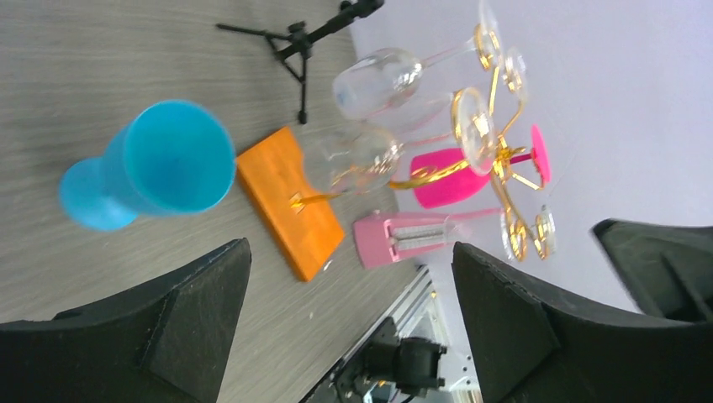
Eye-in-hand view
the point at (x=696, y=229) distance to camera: 22.1 centimetres.
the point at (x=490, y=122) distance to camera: 31.1 centimetres.
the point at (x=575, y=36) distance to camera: 61.3 centimetres.
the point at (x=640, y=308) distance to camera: 22.1 centimetres.
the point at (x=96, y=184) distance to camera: 35.1 centimetres.
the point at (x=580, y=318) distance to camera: 6.6 centimetres.
